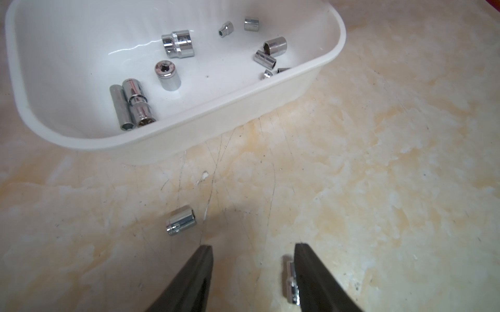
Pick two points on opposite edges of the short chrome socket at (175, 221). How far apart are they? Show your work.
Real size ≈ 2.2 cm
Opposite edges: (166, 226), (193, 213)
Size in pixels = √((193 - 166)² + (226 - 213)²) = 30 px
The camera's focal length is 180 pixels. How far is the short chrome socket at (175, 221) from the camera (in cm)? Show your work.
Distance from the camera = focal length · real size / size in pixels = 180 · 2.2 / 30 = 13.2 cm
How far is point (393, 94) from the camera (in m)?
0.231
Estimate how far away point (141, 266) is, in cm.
13.2
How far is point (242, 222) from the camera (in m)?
0.152
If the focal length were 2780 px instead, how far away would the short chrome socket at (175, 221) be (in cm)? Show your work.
Distance from the camera = focal length · real size / size in pixels = 2780 · 2.2 / 30 = 203.9 cm
